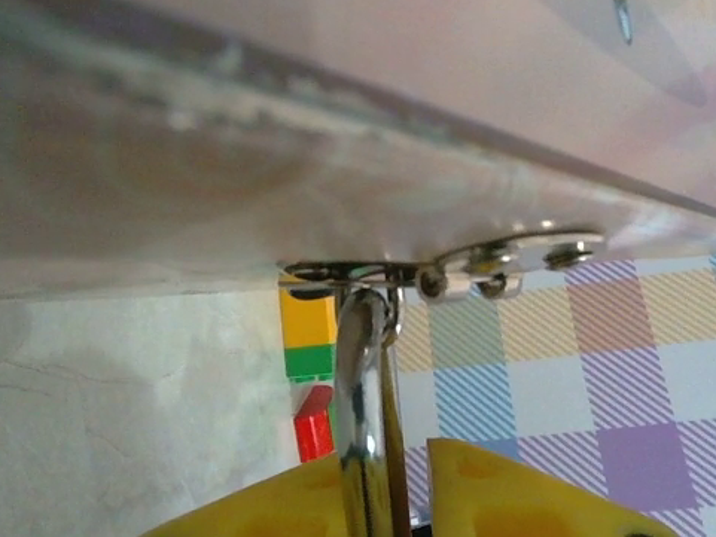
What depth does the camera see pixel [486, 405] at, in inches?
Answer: About 27.1 in from the camera.
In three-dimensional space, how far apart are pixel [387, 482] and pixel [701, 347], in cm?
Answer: Somewhere around 71.9 cm.
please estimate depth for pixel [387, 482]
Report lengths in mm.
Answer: Around 68 mm.
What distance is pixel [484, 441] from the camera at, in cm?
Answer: It's about 67.4 cm away.
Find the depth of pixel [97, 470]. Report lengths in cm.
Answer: About 18.9 cm from the camera.
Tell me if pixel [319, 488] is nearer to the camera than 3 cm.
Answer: No.
